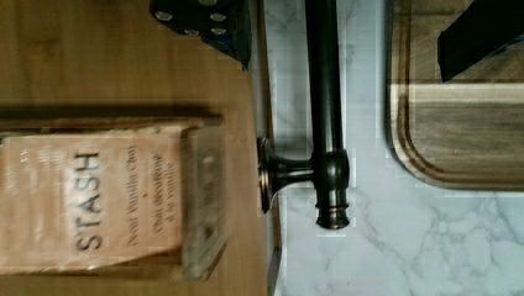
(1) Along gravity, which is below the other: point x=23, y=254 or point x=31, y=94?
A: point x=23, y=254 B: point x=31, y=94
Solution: B
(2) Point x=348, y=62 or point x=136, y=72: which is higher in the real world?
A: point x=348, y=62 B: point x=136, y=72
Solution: B
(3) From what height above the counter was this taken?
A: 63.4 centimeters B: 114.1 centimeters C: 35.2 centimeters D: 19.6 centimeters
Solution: C
